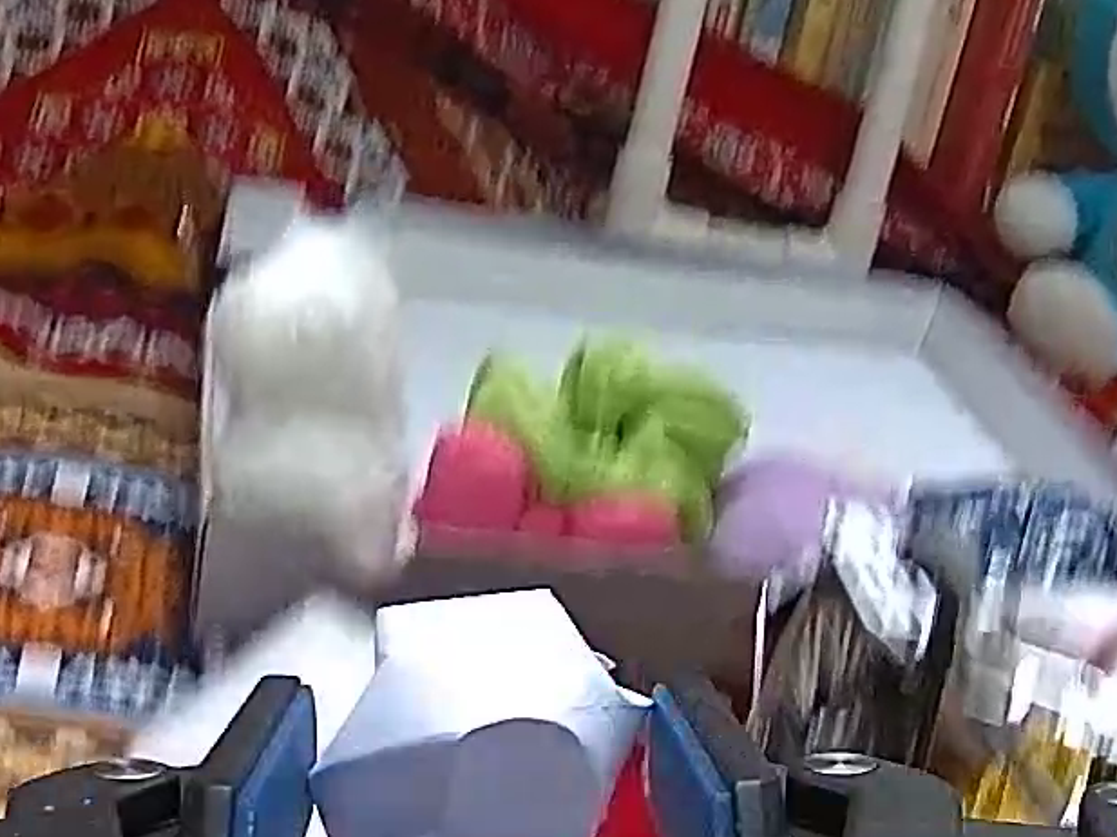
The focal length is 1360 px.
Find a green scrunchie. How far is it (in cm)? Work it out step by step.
Pixel: (625, 421)
Endpoints: (475, 375), (722, 473)
Size in the image = sqrt((722 - 475)**2 + (473 - 375)**2) = 266 px
Actual size ~ 7.2 cm
Depth = focal length * actual size / size in the image = 1360 * 7.2 / 266 = 36.8 cm
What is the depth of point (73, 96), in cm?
50.9
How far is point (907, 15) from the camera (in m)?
0.597
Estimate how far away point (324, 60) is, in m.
0.542
